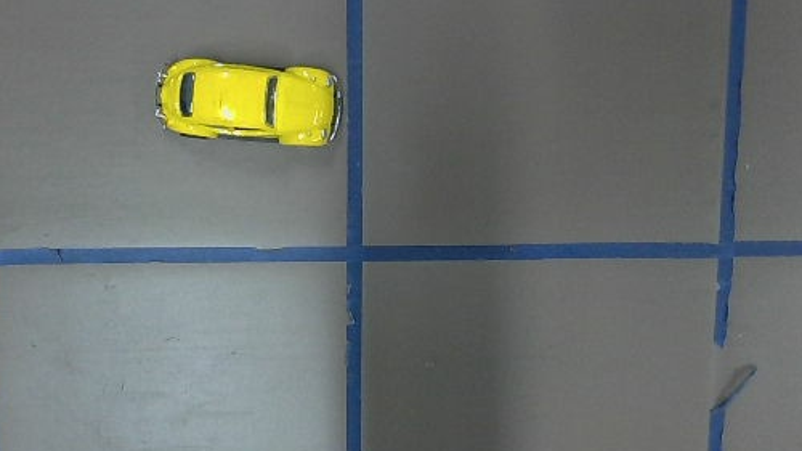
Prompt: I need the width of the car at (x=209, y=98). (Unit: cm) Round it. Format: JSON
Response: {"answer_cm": 4}

